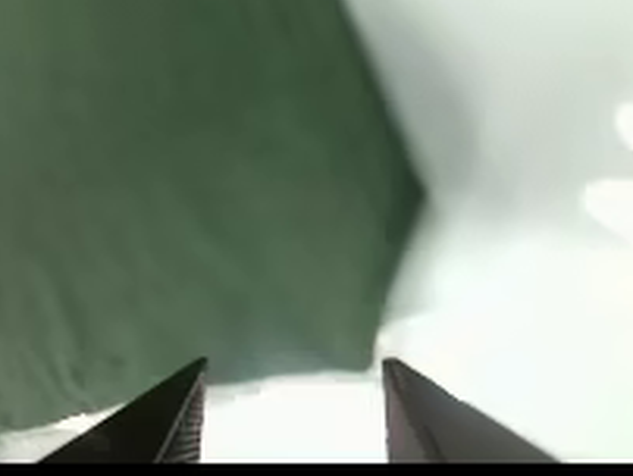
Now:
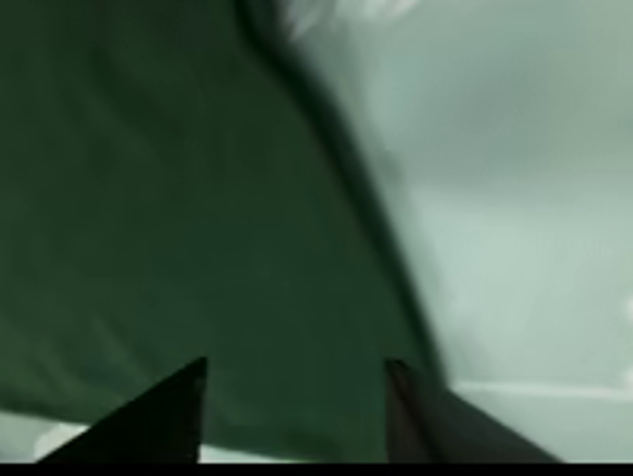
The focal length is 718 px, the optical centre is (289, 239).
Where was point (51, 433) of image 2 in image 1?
[59, 432]
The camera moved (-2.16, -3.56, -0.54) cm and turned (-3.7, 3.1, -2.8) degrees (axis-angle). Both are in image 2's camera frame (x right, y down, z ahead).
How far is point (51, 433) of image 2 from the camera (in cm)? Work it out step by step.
Same point in image 1: (59, 432)
Lens distortion: small
Corrected for the turn = (59, 432) rotated by (3.7, -3.1, 2.8) degrees = (11, 374)
Parallax in y = 374 - 433 = -59 px
Pixels from centre = 374 - 239 = 135 px
Depth = (focal length × move down - pixels from centre × move ahead) / parallax = (718 × (-3.56) - 135 × (-0.54)) / (-59) = (-2556.08 - (-72.9)) / (-59) = -2483.18 / (-59) = 42.1 cm
